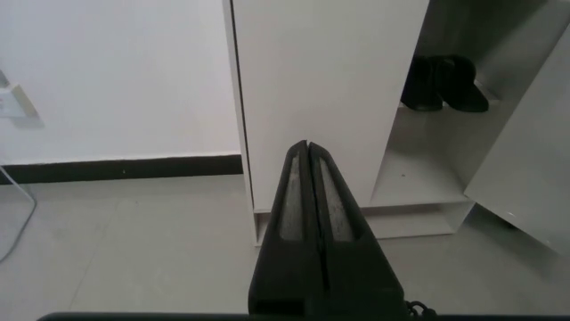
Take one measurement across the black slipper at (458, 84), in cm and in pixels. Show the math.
Physical size ≈ 7.0 cm
Endpoints: (438, 92), (474, 79)
Apparent size = √((474 - 438)² + (92 - 79)²) = 38 px
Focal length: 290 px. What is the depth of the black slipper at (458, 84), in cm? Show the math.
Distance from the camera = focal length · physical size / apparent size = 290 · 7.0 / 38 = 53.4 cm
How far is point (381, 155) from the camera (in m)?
0.49
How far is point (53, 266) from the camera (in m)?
0.63
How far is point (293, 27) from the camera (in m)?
0.34
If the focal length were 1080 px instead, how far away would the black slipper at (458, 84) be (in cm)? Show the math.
Distance from the camera = focal length · physical size / apparent size = 1080 · 7.0 / 38 = 198.9 cm
